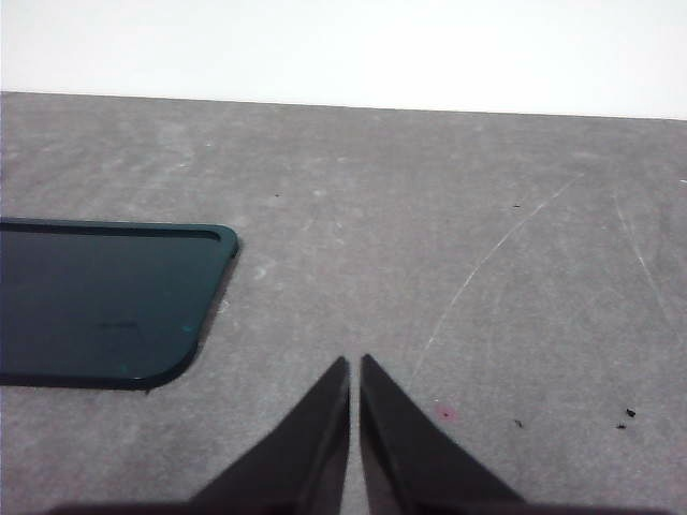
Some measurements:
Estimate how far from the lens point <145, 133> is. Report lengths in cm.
57.4 centimeters
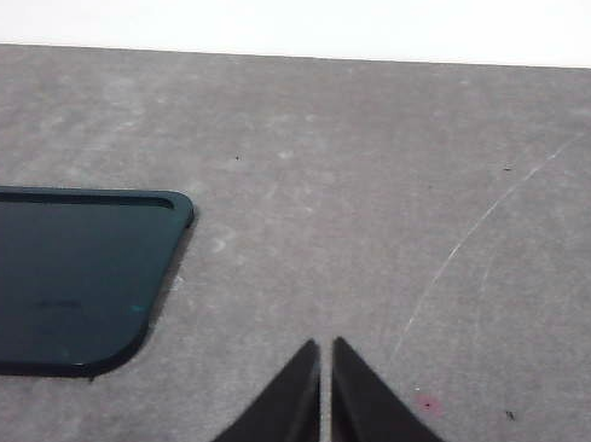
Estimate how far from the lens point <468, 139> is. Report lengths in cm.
49.3 centimeters
